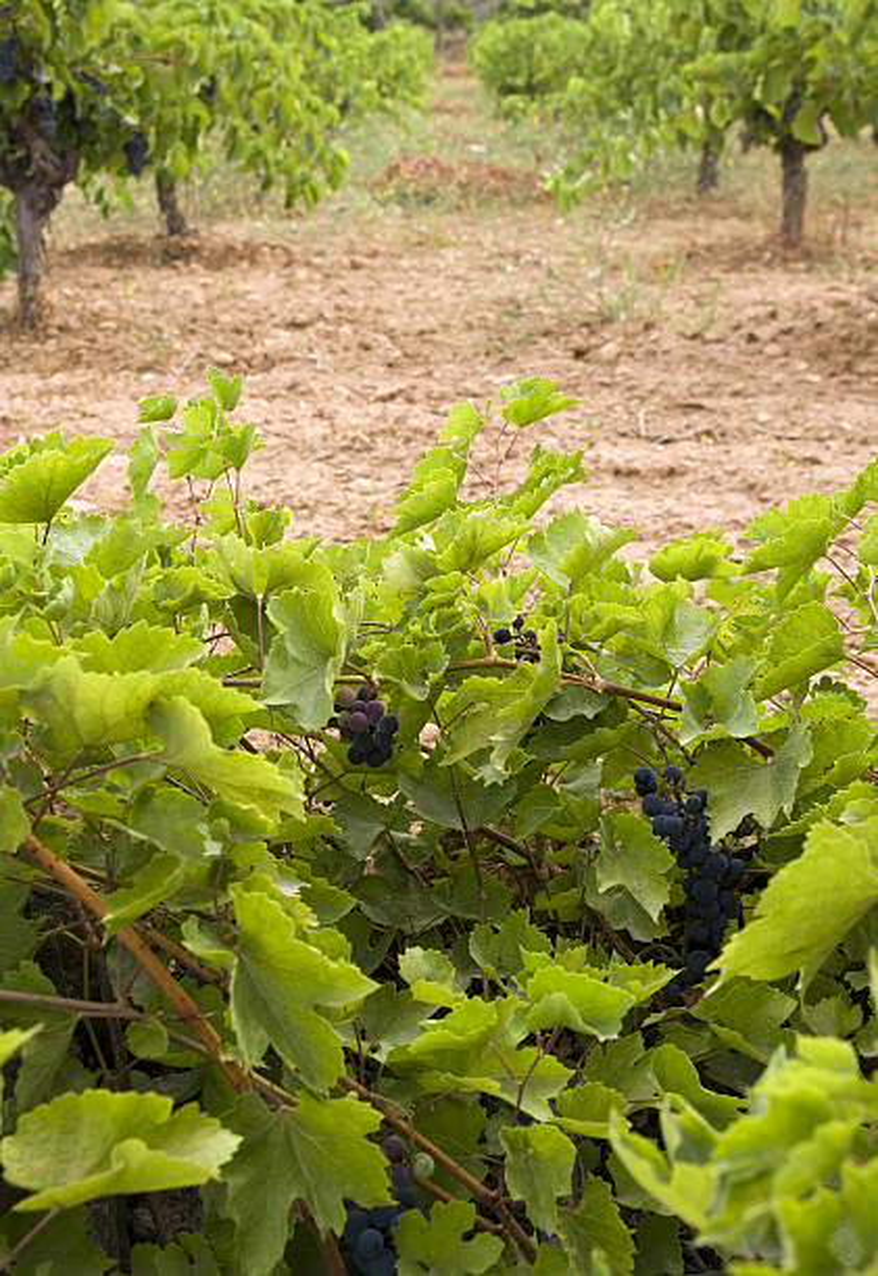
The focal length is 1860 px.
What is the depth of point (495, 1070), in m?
1.226
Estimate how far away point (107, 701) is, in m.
1.079
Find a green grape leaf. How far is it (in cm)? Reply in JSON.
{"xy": [288, 991], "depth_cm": 109.8}
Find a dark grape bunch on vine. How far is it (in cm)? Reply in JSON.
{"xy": [697, 868], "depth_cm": 138.7}
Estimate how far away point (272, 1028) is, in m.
1.098
